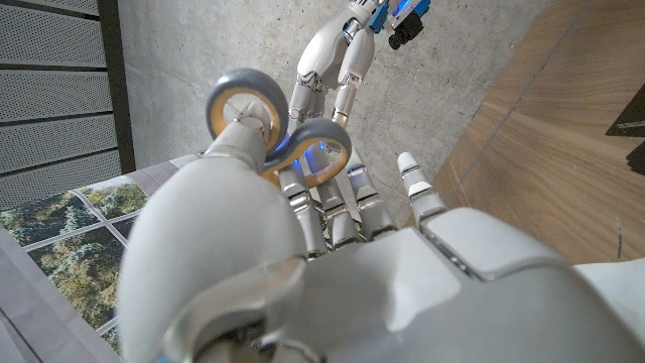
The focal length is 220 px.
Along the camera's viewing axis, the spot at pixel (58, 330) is 13.4 inches out.
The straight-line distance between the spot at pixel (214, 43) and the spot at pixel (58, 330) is 37.2 inches.
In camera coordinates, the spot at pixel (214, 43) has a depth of 36.4 inches.
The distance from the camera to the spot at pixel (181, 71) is 40.7 inches.
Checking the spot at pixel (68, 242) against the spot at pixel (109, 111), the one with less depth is the spot at pixel (68, 242).
